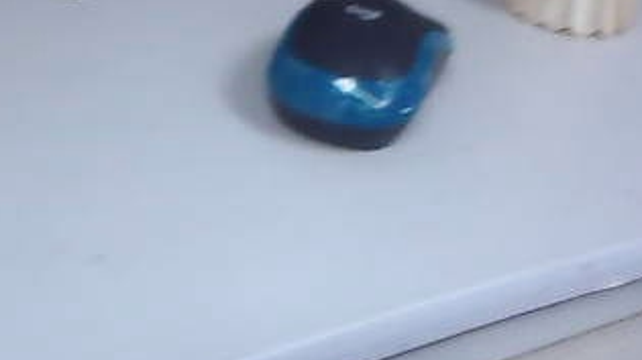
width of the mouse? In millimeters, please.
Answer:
52 millimetres
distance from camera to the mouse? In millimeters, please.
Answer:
305 millimetres
